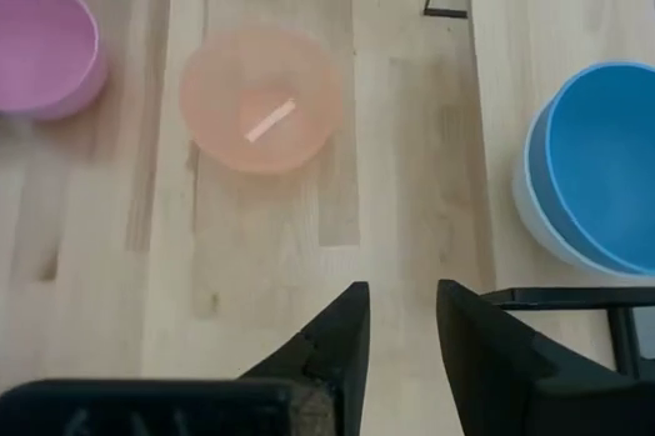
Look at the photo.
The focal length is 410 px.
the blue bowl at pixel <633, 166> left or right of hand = Right.
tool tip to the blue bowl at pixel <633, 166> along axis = 9 in.
